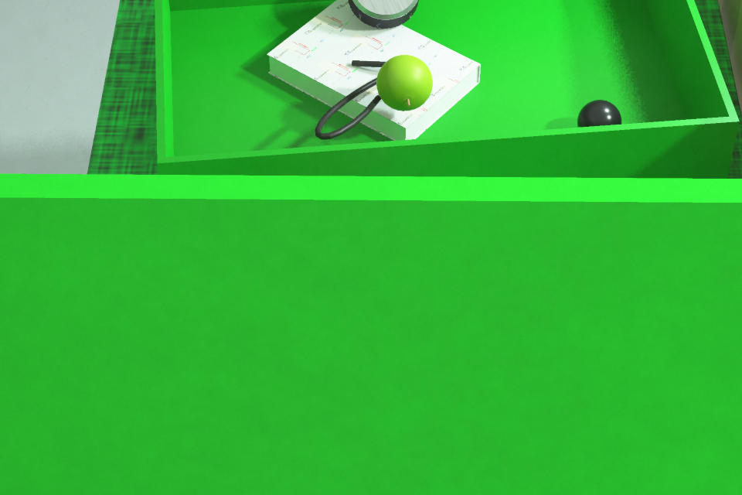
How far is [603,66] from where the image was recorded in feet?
6.39

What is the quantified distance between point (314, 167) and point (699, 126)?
39.9 centimetres

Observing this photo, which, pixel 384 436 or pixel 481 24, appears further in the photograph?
pixel 481 24

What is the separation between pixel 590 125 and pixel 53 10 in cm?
159.5

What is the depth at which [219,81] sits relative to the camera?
1931 millimetres

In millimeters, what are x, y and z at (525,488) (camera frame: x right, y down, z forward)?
(110, 171, 1175)

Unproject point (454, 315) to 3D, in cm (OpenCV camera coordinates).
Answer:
(5.3, 4.3, 103.9)

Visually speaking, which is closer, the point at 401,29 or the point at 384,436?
the point at 384,436

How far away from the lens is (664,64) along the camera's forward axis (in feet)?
6.39

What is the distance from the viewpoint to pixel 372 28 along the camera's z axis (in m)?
1.95

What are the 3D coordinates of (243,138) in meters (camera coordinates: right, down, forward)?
(-0.145, -0.124, 1.865)

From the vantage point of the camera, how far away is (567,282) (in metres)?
1.02

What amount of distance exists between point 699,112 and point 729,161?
0.327ft

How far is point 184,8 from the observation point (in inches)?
79.56

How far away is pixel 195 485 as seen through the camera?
117.8 cm

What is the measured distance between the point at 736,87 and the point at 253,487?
101.4cm

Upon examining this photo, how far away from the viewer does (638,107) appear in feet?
6.22

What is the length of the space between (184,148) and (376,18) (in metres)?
0.27

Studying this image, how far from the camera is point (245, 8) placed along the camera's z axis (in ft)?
6.64

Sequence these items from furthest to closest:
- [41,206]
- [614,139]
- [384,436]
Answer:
[614,139]
[384,436]
[41,206]

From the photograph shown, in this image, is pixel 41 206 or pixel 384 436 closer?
pixel 41 206

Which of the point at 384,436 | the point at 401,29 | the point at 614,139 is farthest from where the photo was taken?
the point at 401,29

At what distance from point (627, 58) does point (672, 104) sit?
0.304 ft
